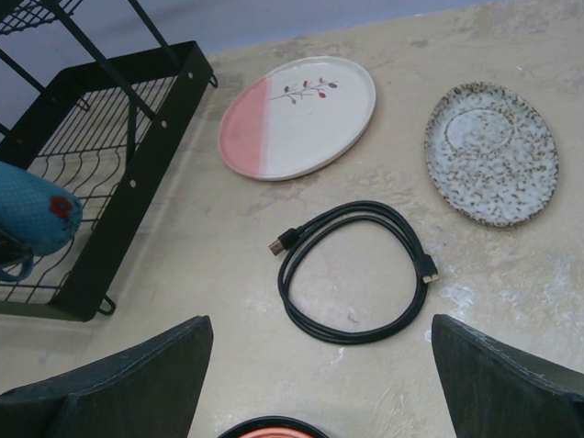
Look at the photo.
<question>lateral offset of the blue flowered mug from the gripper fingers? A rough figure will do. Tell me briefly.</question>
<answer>Something like 29cm to the left.</answer>
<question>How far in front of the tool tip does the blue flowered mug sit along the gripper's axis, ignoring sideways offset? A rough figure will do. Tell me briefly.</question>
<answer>Around 22cm to go.</answer>
